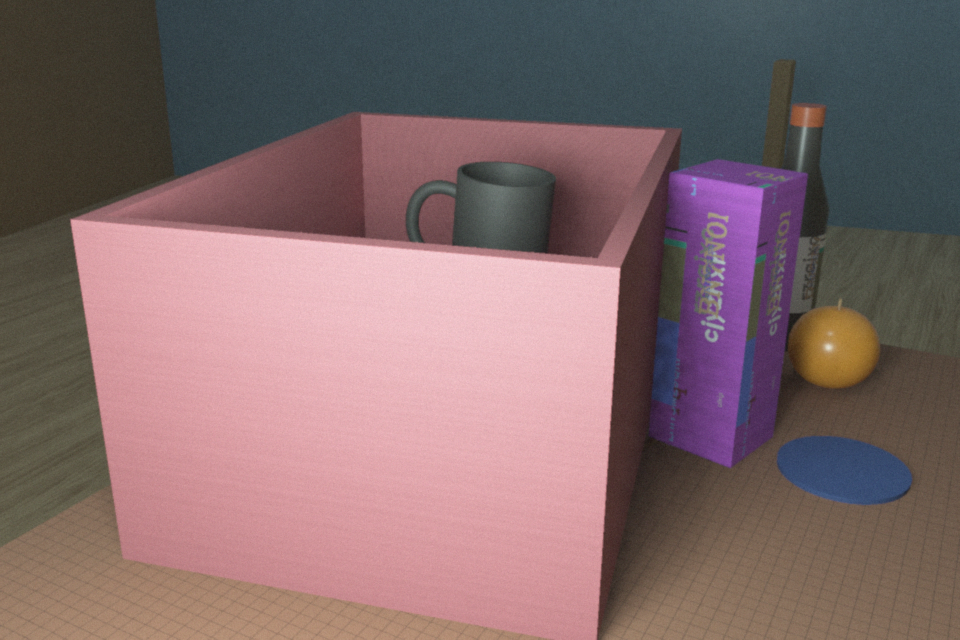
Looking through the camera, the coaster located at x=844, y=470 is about 69.6 centimetres away.
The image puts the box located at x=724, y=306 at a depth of 67.1 centimetres.
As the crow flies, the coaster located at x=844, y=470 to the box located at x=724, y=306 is 15.6 centimetres.
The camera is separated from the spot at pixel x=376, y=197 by 88.6 centimetres.
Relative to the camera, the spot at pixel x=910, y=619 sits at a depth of 54.6 centimetres.
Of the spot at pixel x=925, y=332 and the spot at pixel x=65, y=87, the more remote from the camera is the spot at pixel x=65, y=87.
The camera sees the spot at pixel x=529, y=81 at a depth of 429.9 centimetres.
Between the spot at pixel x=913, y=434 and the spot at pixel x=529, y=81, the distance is 373.4 centimetres.
